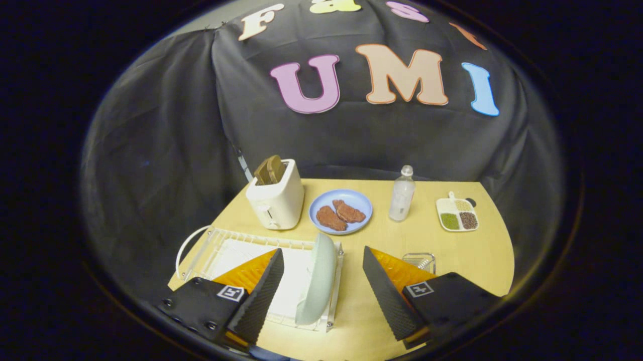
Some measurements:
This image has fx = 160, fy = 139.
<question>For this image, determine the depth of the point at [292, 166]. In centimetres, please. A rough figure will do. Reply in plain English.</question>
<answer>The point at [292, 166] lies at roughly 54 centimetres from the camera.</answer>
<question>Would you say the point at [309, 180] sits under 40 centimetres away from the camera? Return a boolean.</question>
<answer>False</answer>
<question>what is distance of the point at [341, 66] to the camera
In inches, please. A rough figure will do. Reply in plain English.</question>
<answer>The z-distance from the camera to the point at [341, 66] is 18 inches.</answer>
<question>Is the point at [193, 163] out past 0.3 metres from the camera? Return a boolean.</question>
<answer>True</answer>
